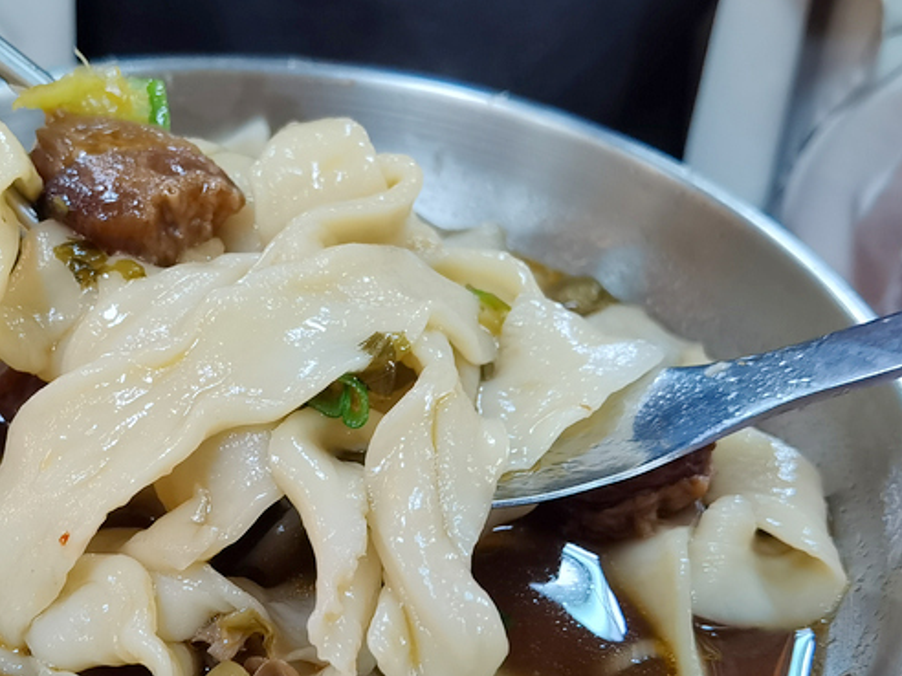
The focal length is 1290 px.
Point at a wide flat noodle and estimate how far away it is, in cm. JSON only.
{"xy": [143, 433], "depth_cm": 17.6}
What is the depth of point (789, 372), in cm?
18.4
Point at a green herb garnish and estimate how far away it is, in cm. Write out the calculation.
Pixel: (94, 262)
Endpoints: (55, 253), (143, 275)
Apparent span = √((143 - 55)² + (275 - 253)²) = 91 px
Actual span ≈ 1.4 cm
Depth = focal length × actual span / apparent span = 1290 × 1.4 / 91 = 19.8 cm
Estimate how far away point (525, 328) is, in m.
0.202
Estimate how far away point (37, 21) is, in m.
0.271
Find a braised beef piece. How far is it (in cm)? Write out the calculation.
Pixel: (131, 185)
Endpoints: (33, 151), (224, 220)
Apparent span = √((224 - 33)² + (220 - 151)²) = 203 px
Actual span ≈ 3.0 cm
Depth = focal length × actual span / apparent span = 1290 × 3.0 / 203 = 19.1 cm
